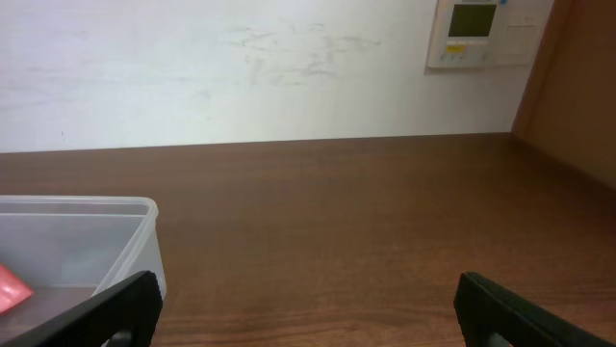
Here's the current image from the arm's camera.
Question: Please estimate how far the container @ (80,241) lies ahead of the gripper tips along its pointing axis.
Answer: 156 mm

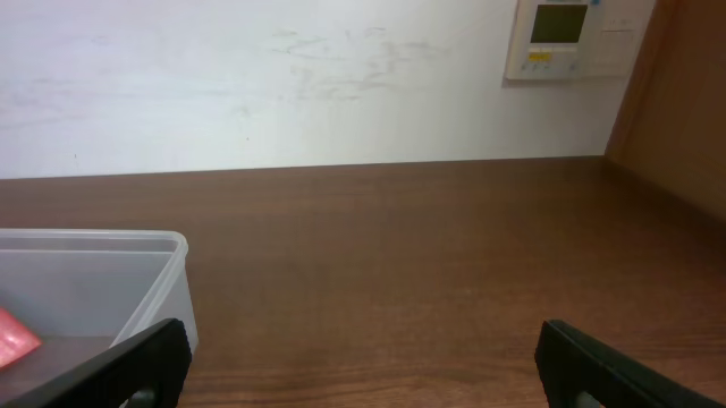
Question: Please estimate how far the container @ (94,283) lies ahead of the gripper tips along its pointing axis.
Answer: 156 mm

